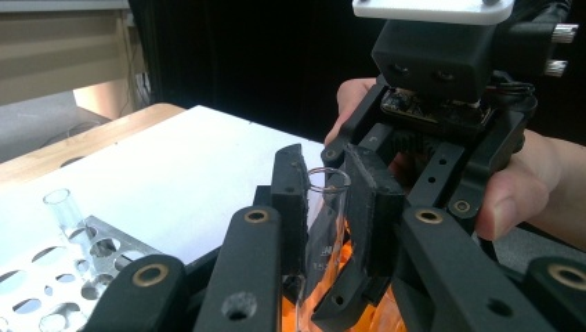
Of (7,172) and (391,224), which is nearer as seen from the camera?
(391,224)

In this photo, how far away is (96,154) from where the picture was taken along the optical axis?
1.428 ft

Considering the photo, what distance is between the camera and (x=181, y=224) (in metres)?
0.341

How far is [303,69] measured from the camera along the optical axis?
3.788ft

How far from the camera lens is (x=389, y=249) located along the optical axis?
0.239 feet

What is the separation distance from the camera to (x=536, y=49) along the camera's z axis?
3.82 inches

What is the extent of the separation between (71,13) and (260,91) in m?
0.943

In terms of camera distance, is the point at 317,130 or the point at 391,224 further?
the point at 317,130

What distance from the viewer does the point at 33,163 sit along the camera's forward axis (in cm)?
43.1

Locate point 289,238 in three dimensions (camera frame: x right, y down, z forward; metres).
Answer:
(-0.001, 0.019, 0.081)

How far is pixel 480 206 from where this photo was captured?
11.0 centimetres

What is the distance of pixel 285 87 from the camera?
122.7 cm

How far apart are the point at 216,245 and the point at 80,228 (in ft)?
0.432

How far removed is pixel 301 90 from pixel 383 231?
1164mm

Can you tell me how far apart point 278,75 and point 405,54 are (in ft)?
3.798

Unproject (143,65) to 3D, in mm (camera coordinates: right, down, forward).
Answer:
(-803, -540, 1601)

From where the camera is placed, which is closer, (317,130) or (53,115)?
(317,130)
